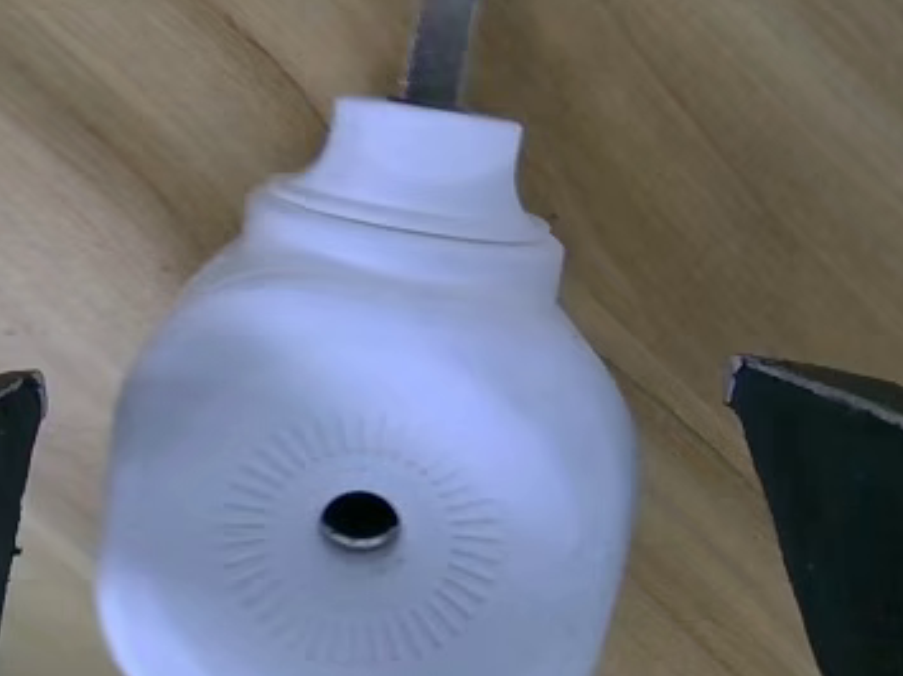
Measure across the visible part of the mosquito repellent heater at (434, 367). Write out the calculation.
Physical size ≈ 4.3 cm
Edges: (160, 333), (616, 390)
Size in pixels = sqrt((616 - 160)^2 + (390 - 333)^2) = 460 px
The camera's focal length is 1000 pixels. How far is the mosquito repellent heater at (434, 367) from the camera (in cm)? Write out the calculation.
Distance from the camera = focal length * physical size / size in pixels = 1000 * 4.3 / 460 = 9.3 cm
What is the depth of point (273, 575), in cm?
9.4
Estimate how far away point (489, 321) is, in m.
0.090
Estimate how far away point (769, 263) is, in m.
0.129
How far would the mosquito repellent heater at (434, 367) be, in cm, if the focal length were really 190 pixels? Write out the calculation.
Distance from the camera = focal length * physical size / size in pixels = 190 * 4.3 / 460 = 1.8 cm
